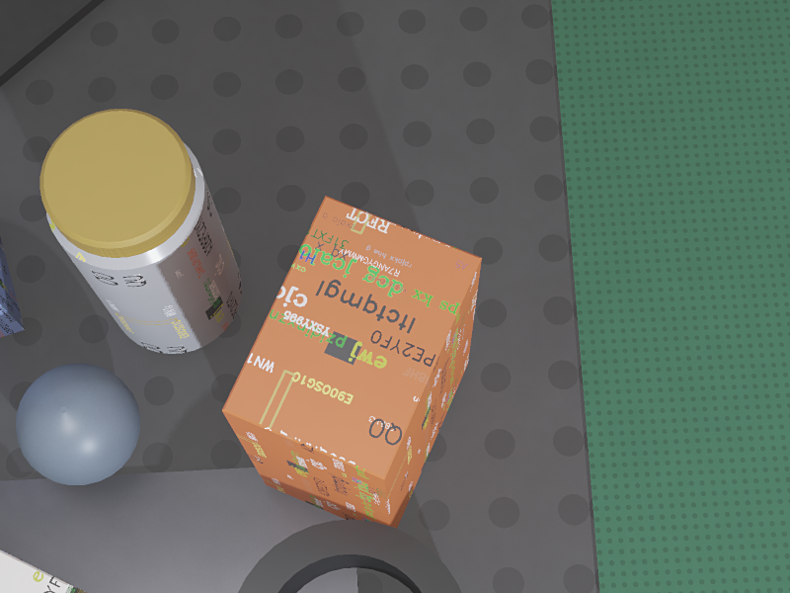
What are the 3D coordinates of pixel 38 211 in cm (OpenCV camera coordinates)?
(-18.4, -4.4, 70.1)

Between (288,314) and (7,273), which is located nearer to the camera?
(288,314)

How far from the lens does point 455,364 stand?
0.60 meters

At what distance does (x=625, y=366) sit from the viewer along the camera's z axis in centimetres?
153.5

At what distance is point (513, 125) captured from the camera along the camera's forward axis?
712 millimetres

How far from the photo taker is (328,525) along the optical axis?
0.60 m

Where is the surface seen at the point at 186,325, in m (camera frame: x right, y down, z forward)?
(-0.097, 0.014, 0.634)

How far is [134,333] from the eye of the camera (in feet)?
2.13

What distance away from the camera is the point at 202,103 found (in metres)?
0.72

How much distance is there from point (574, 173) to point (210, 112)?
3.104 feet

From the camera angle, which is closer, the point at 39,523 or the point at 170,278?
the point at 170,278

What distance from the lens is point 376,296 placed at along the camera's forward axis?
20.39 inches

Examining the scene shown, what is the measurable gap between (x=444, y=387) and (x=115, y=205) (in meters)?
0.16

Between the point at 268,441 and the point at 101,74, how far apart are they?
0.936 ft

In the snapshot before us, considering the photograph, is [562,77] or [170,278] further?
[562,77]

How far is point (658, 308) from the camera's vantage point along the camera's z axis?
61.25 inches

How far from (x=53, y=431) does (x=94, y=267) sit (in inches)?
3.68
